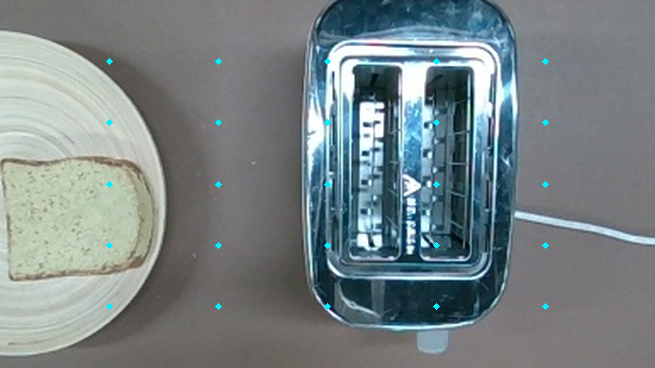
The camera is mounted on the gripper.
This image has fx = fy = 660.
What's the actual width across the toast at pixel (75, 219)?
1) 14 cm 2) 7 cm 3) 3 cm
1) 14 cm
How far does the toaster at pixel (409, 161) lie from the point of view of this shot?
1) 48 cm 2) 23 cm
1) 48 cm
